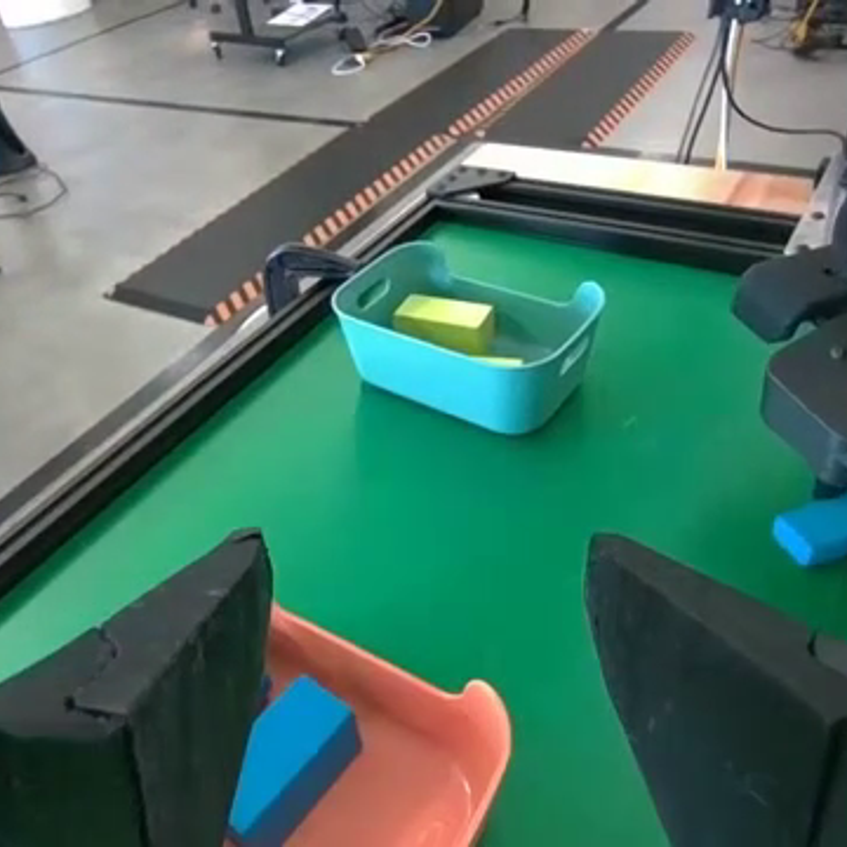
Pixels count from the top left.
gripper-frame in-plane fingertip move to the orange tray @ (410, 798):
right 8 mm, down 181 mm
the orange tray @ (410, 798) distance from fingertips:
225 mm
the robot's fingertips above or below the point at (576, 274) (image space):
below
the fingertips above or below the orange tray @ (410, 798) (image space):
above
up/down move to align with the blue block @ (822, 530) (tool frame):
down 107 mm
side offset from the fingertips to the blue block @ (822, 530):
right 201 mm
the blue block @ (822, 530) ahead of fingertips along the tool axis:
217 mm
